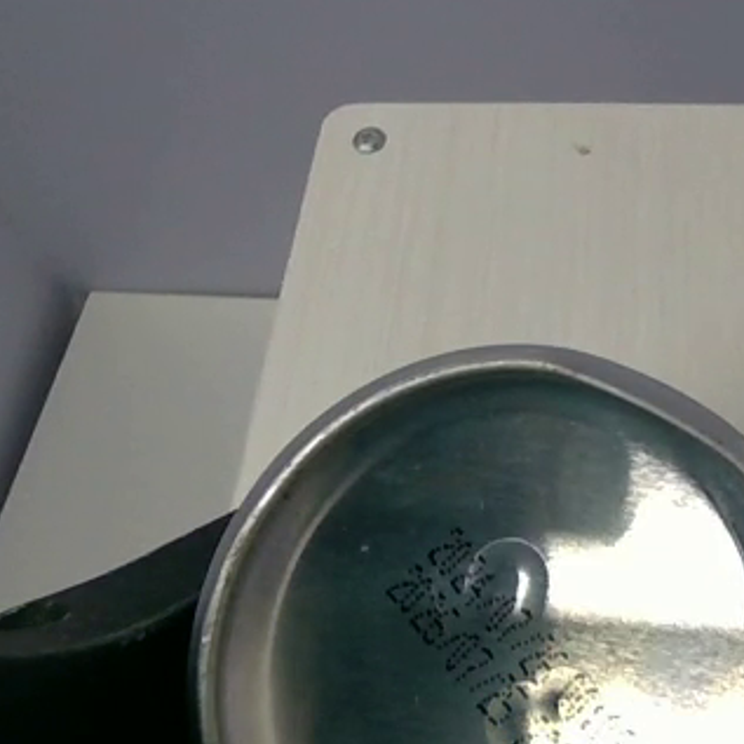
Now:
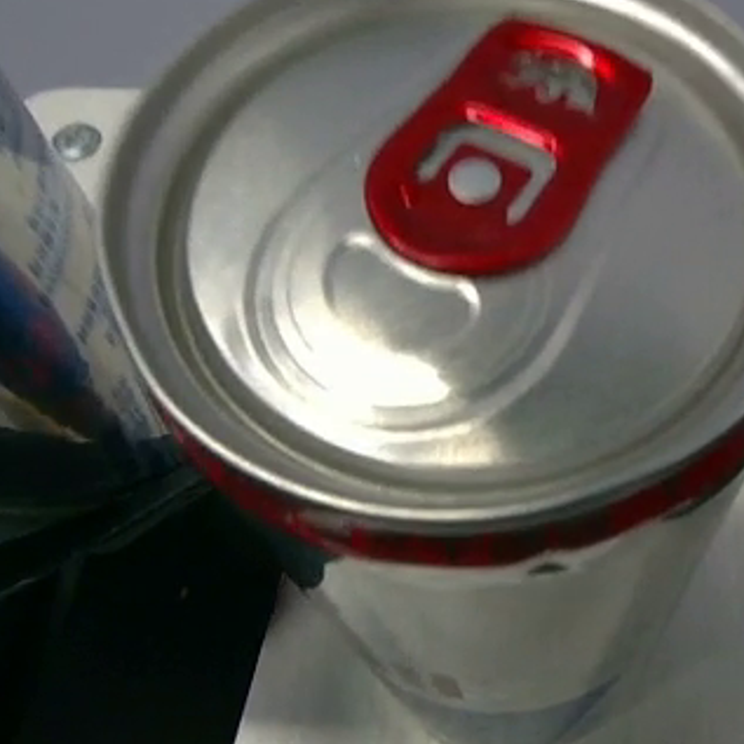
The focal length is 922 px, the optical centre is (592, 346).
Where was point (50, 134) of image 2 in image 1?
[352, 134]
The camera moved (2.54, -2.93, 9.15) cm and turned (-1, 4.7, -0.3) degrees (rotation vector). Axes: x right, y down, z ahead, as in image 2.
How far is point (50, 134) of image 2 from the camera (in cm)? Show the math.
Match in image 1: (352, 134)
Lens distortion: small
Without the rotation = (352, 134) rotated by (1, -4.7, 0.3) degrees = (269, 110)
Disparity in x = 269 - 50 = 219 px
Pixels from centre = 269 - 592 = -323 px
Depth = (focal length * move right - pixels from centre * move ahead) / disparity = (922 * 2.54 - (-323) * 9.15) / 219 = (2341.88 - (-2955.45)) / 219 = 5297.33 / 219 = 24.2 cm
